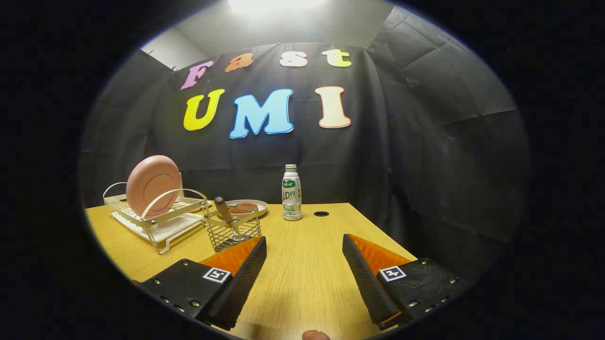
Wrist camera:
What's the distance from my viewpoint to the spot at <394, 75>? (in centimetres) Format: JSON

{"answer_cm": 57.0}

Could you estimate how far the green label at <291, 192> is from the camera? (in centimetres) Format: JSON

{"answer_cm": 45.8}

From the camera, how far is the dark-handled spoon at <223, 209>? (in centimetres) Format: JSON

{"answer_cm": 17.5}

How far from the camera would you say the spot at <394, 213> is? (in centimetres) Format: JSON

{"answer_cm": 65.9}

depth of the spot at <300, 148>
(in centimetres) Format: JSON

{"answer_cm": 71.3}

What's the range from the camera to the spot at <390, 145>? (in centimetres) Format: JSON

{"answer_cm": 71.2}

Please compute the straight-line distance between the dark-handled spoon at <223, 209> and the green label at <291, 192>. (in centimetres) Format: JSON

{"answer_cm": 29.0}

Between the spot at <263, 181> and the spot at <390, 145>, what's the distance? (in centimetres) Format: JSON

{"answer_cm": 67.2}

